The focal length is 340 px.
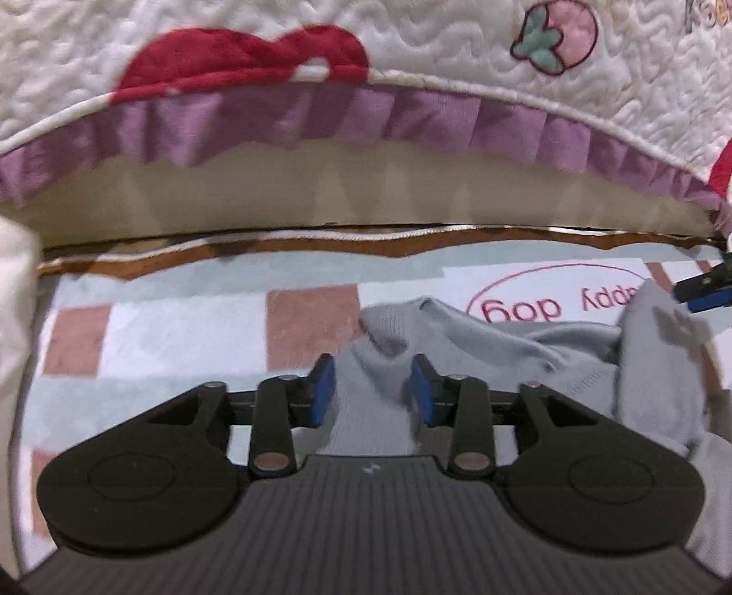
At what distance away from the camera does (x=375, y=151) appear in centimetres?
24.9

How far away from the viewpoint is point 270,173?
0.821 ft

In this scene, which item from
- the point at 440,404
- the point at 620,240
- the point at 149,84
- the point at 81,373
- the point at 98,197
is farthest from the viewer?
the point at 620,240

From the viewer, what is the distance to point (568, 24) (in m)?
0.158

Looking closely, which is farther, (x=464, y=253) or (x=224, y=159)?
(x=464, y=253)

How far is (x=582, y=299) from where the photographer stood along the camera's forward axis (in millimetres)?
281

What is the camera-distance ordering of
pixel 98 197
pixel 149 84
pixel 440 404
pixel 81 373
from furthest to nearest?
pixel 98 197
pixel 81 373
pixel 149 84
pixel 440 404

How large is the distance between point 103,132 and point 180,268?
13.3 centimetres

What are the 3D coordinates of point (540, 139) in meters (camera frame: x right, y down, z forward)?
(0.139, -0.116, 0.236)

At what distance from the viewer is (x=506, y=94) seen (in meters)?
0.206

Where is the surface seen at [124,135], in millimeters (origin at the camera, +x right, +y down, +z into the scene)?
(-176, -106, 183)

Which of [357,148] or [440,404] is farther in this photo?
[357,148]

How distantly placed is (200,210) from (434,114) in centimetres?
20.5

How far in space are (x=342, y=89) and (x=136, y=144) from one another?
0.151 m

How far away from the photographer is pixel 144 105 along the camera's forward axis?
16.7cm

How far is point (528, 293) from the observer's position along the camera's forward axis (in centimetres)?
27.7

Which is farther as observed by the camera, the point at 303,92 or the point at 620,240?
the point at 620,240

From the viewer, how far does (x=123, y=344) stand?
20.7cm

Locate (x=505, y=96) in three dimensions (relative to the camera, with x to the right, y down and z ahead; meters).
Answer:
(0.099, -0.135, 0.208)

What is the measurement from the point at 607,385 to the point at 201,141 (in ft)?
1.022

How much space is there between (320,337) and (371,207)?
123 mm

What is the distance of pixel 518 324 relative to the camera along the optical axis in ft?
0.798

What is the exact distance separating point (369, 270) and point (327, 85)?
145mm
